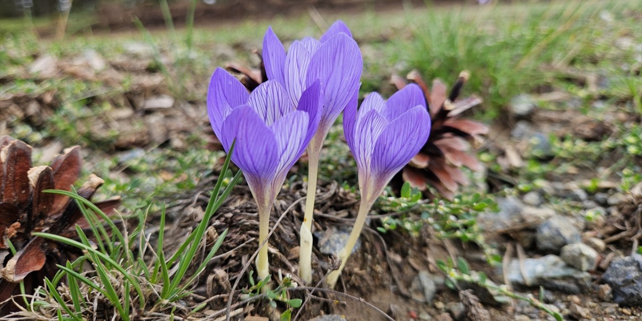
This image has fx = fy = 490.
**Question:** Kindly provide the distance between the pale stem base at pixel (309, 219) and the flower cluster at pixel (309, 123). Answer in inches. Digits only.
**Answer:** 1.8

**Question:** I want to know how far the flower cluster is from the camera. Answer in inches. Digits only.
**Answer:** 6.4

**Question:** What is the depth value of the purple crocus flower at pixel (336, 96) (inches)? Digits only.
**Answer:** 7.0

